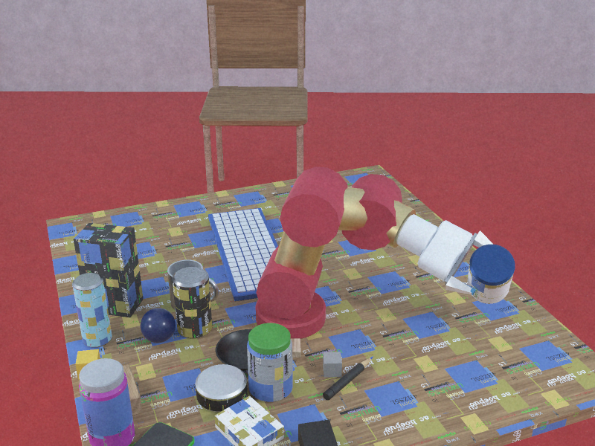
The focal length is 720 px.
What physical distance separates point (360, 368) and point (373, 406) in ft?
0.273

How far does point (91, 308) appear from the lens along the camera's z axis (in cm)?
128.3

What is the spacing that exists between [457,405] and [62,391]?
4.625ft

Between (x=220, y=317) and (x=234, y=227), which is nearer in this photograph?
(x=220, y=317)

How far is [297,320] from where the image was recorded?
134.3cm

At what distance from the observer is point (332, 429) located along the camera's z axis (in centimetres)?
110.4

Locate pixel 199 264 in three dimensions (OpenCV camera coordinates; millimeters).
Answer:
(-193, 81, 1430)

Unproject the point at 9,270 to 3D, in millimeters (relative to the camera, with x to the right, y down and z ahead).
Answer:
(-1105, 184, 2778)

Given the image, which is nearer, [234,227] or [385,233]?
[385,233]

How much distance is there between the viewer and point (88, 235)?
4.443 ft

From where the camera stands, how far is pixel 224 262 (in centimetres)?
155.9

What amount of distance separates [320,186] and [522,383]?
1.588ft

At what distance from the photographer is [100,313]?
1295 mm

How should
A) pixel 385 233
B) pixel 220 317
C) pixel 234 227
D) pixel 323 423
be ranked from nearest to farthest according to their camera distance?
pixel 323 423 < pixel 385 233 < pixel 220 317 < pixel 234 227

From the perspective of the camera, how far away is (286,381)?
119.1 cm

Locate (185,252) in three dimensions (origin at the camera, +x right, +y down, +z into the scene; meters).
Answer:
(-0.250, 0.066, 1.621)

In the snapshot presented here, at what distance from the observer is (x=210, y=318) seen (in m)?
1.357

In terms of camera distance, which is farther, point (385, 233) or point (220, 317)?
point (220, 317)

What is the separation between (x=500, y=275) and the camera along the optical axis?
1200mm

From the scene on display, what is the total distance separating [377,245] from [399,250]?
12.67 inches

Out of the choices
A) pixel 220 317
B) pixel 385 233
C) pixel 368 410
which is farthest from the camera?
pixel 220 317

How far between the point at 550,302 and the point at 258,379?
1.711 m

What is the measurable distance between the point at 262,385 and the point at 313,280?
0.756 feet
